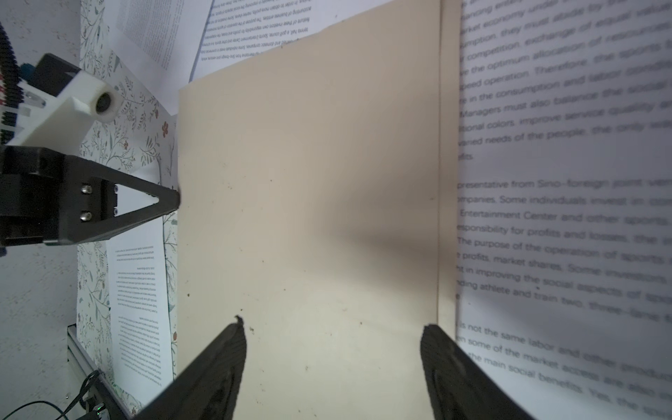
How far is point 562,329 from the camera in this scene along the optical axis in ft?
0.31

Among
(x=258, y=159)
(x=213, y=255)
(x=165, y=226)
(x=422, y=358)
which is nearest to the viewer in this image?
(x=422, y=358)

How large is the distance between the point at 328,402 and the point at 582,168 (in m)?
0.18

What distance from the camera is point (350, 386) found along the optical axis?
0.466 feet

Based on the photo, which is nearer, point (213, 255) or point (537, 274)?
point (537, 274)

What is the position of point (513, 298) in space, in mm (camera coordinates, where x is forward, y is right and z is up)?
(102, 78, -38)

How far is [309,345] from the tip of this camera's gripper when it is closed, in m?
0.07

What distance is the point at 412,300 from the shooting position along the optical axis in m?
0.12

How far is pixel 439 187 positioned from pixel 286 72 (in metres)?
0.13

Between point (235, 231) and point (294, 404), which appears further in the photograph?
point (235, 231)

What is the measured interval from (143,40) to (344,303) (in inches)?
16.04

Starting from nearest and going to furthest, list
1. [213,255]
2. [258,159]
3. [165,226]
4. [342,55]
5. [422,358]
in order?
[422,358] → [342,55] → [258,159] → [213,255] → [165,226]

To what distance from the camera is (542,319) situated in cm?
9.7

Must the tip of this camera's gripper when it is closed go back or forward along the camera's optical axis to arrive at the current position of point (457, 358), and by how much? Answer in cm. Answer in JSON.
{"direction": "back", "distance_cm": 2.1}

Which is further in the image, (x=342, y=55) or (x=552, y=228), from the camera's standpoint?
(x=342, y=55)

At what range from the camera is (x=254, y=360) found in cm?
18.7

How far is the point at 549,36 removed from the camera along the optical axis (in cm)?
9.6

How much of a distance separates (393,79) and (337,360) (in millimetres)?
159

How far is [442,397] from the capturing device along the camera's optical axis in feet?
0.26

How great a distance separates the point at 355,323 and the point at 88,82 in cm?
27.8

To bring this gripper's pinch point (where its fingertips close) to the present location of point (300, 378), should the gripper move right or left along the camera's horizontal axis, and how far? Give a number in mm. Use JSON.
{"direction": "left", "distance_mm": 22}

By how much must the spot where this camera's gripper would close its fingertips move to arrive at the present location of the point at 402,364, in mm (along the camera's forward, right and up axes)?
(32, 38, -30)

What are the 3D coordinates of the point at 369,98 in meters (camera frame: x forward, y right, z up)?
(0.136, 0.020, 0.058)

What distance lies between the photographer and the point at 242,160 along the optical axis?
193 mm

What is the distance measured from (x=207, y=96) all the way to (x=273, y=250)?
0.514 ft

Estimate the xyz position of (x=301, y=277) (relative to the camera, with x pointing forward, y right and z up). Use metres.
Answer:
(0.160, -0.022, -0.046)

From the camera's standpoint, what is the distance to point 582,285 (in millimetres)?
91
